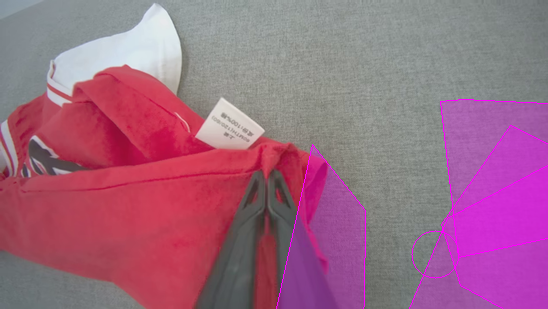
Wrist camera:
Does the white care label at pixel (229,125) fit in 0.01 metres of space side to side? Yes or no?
No
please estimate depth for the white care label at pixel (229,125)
Approximately 0.105 metres.
